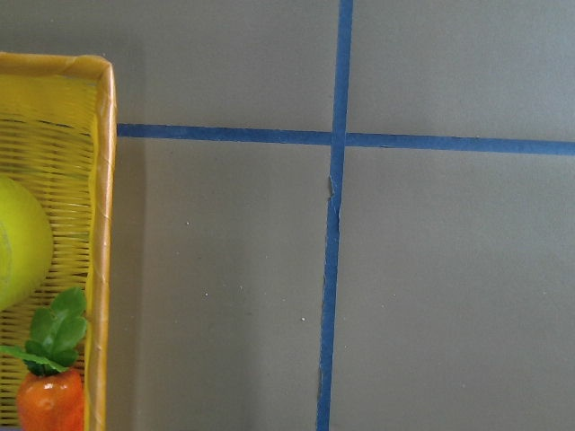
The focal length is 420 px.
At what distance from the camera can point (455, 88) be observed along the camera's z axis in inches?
12.18

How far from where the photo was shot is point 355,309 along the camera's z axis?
0.32 m

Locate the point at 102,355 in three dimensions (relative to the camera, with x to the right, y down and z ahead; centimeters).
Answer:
(-11.8, 9.0, 26.4)

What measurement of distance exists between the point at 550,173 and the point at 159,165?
0.30 meters

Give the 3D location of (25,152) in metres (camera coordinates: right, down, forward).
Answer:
(-0.197, -0.046, 0.311)

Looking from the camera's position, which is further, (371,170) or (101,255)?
(371,170)

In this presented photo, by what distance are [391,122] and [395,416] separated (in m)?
0.23

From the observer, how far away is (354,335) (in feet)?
1.06

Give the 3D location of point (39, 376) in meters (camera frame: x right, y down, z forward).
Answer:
(-0.178, 0.116, 0.295)

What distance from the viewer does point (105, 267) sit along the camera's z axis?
260mm

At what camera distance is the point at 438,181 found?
31.4 centimetres

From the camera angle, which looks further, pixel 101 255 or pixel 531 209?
pixel 531 209

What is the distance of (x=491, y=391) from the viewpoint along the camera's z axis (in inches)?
12.81

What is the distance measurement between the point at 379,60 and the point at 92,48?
0.22 m

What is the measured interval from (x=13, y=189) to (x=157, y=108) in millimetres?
118

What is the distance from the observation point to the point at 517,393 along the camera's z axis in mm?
325

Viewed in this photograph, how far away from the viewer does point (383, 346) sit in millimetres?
324

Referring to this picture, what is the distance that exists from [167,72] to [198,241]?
13.1 cm

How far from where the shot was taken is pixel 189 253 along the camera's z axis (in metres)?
0.32

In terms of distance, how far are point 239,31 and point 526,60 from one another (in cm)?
21.4

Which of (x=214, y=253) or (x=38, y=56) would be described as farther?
(x=214, y=253)
